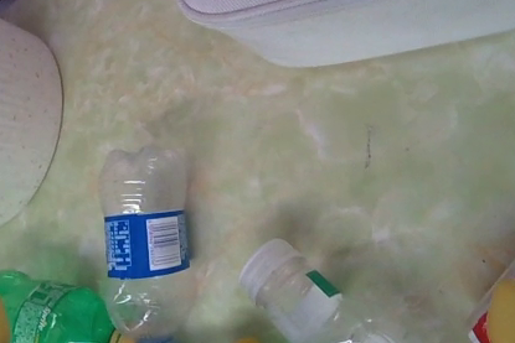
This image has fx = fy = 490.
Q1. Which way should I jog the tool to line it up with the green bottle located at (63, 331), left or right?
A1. Left.

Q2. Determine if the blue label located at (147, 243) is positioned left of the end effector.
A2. Yes.

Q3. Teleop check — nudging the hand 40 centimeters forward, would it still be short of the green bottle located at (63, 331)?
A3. No.

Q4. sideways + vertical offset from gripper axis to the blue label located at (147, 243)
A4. Left 6.1 centimeters / down 13.5 centimeters.

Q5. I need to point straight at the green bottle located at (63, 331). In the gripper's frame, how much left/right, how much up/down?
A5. Left 12.8 centimeters / down 21.4 centimeters.

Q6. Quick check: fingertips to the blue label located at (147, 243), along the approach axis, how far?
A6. 18.6 centimeters.

